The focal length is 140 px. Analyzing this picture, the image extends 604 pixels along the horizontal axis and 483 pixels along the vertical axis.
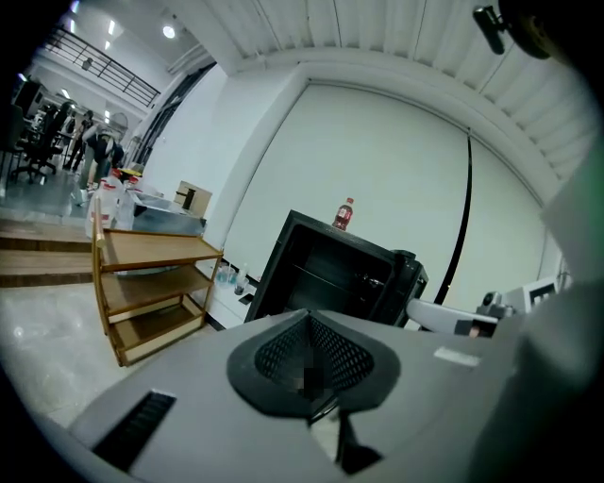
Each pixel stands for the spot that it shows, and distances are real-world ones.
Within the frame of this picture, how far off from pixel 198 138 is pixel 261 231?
4.132 ft

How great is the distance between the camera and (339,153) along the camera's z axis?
0.96 metres

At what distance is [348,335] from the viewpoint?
69mm

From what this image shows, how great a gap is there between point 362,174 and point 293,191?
51.5 centimetres

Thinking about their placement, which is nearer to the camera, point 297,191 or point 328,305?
point 328,305

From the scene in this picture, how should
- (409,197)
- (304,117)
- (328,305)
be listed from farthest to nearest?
(304,117)
(409,197)
(328,305)

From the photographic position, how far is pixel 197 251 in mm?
675

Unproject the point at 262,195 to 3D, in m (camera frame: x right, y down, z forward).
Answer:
(-0.321, -0.354, 1.073)

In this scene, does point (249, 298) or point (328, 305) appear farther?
point (249, 298)

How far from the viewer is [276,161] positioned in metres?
1.07

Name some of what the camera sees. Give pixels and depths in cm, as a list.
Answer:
- fridge [330, 274]: 67.3 cm

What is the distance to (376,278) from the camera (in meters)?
0.40

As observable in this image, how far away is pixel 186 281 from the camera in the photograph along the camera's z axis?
0.69 meters

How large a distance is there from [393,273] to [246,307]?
0.89m

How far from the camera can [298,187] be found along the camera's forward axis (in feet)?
3.32

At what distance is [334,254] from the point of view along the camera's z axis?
678 mm

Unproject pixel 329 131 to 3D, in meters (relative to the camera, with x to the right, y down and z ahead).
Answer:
(0.214, -0.891, 0.989)

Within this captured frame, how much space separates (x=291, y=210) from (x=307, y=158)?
2.618 ft
